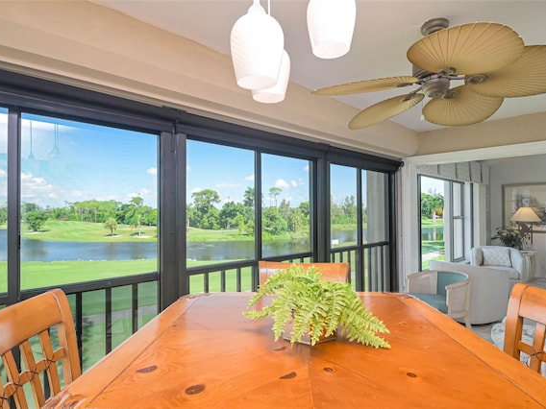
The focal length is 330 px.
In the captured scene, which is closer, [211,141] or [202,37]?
[202,37]

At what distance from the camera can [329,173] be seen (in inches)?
141

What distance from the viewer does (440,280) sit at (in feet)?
11.7

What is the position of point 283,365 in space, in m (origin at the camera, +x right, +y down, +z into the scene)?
(0.03, 0.44, 0.89)

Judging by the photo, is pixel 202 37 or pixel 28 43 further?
pixel 202 37

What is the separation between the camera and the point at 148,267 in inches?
89.0

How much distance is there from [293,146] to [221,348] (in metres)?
2.41

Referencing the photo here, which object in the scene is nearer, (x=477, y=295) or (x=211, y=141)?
(x=211, y=141)

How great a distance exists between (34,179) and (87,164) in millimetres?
304

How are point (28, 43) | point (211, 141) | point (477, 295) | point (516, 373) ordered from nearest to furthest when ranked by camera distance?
point (516, 373) → point (28, 43) → point (211, 141) → point (477, 295)

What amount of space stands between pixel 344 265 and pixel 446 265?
97.1 inches

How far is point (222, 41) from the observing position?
208cm

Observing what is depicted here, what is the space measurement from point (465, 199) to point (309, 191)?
14.7 ft

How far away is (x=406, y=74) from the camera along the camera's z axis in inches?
101

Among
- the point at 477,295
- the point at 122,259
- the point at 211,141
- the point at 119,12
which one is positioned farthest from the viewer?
the point at 477,295

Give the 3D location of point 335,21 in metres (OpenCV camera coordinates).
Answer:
(0.16, -0.48, 0.86)

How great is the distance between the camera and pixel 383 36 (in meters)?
2.03

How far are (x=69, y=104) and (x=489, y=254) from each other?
6.34m

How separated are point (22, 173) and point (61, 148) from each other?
250mm

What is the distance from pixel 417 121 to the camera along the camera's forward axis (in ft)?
12.9

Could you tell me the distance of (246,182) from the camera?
2932mm

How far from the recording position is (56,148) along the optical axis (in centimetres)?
190

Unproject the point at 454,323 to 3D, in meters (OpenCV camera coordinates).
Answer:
(0.68, 0.44, 1.24)
